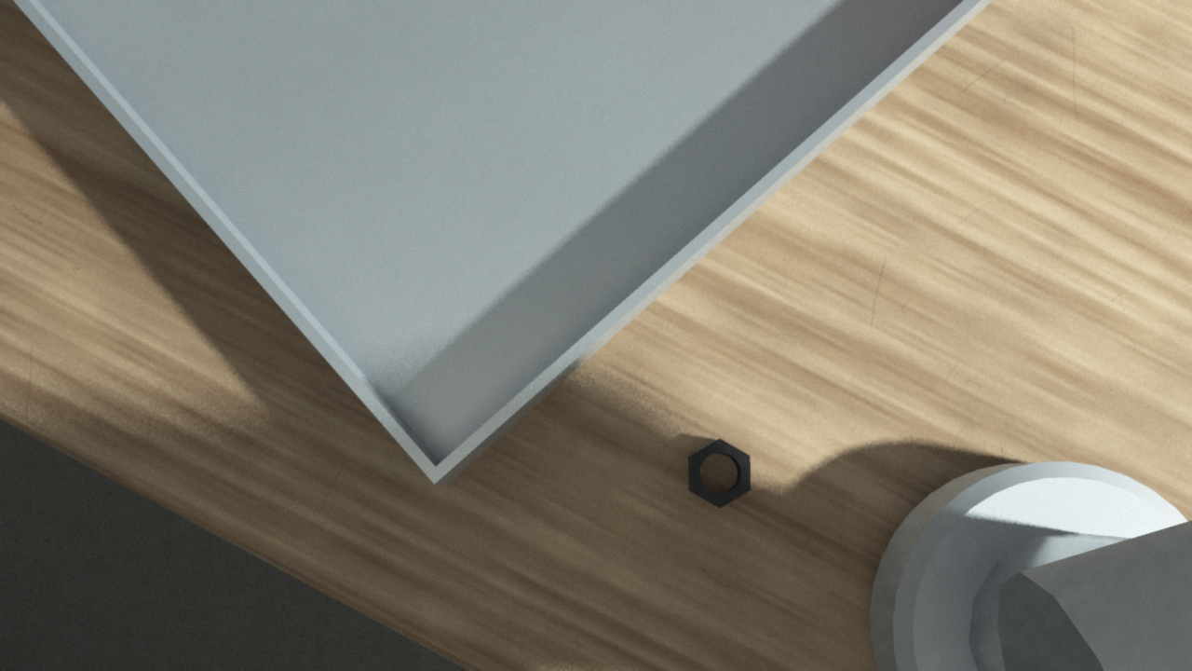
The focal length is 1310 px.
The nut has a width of 16 millimeters.
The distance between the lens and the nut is 352 millimeters.
